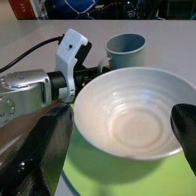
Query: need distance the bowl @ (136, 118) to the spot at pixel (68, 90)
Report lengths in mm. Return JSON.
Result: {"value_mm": 122}
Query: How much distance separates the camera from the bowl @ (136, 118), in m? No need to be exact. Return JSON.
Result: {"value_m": 0.26}
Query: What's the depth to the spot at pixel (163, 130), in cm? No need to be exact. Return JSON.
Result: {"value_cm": 24}
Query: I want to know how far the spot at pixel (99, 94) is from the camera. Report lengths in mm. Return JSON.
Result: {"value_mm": 267}
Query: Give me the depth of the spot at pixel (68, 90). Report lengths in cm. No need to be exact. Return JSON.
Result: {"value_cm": 28}
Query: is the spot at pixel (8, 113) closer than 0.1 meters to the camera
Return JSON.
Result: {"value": false}
